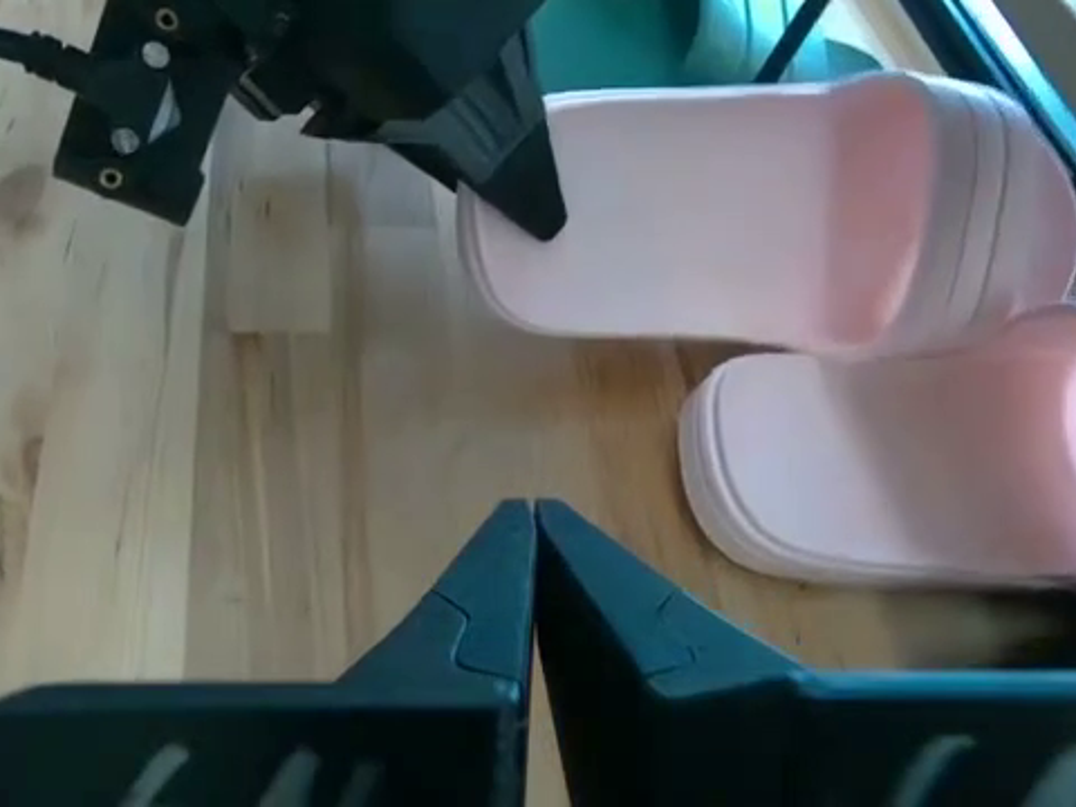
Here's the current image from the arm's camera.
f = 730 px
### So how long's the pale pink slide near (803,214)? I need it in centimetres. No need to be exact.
Around 22 cm, longest side.

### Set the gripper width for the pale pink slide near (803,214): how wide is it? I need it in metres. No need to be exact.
That'd be about 0.09 m.

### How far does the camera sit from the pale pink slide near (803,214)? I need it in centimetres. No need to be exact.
I'd say 26 cm.

